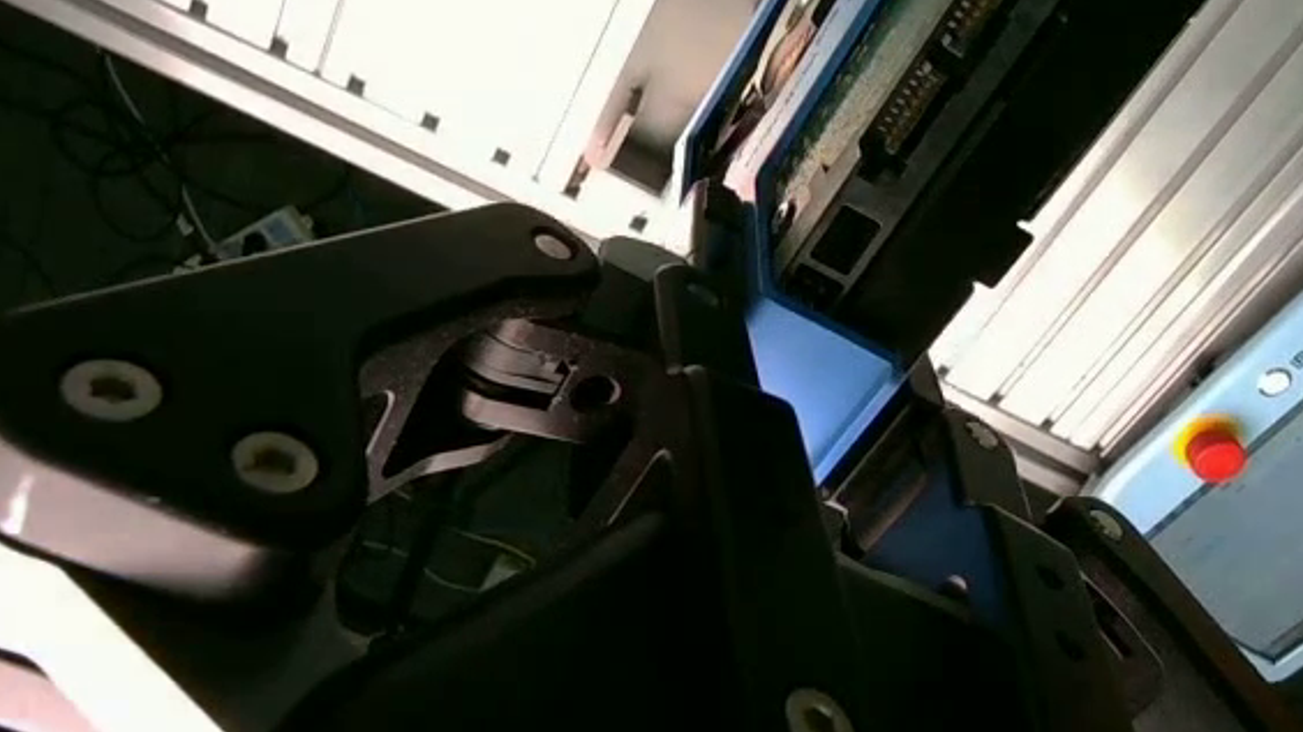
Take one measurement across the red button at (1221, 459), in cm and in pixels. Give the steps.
True size: about 3.1 cm
Edges: (1196, 434), (1236, 475)
Size in pixels = sqrt((1236 - 1196)^2 + (475 - 434)^2) = 57 px
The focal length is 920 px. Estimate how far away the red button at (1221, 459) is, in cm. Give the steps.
Distance = focal length * true size / size in pixels = 920 * 3.1 / 57 = 50.0 cm
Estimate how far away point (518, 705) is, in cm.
6.4
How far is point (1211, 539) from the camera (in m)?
0.563
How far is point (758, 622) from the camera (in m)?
0.072
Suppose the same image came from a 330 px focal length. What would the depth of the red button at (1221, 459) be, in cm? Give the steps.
Distance = focal length * true size / size in pixels = 330 * 3.1 / 57 = 17.9 cm
